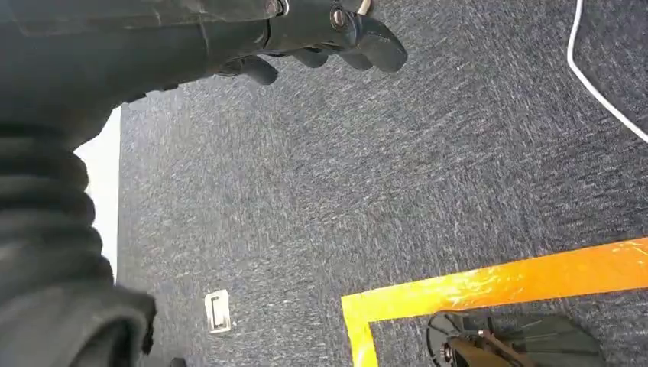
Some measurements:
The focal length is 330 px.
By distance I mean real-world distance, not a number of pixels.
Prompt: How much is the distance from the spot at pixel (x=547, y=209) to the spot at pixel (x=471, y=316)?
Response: 8.2 inches.

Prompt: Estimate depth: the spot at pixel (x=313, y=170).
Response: 31.3 inches.

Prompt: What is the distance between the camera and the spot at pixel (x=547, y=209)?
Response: 19.4 inches.

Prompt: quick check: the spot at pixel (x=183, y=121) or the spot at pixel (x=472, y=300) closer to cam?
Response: The spot at pixel (x=472, y=300).

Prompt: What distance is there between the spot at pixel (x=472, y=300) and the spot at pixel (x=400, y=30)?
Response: 21.9 inches.

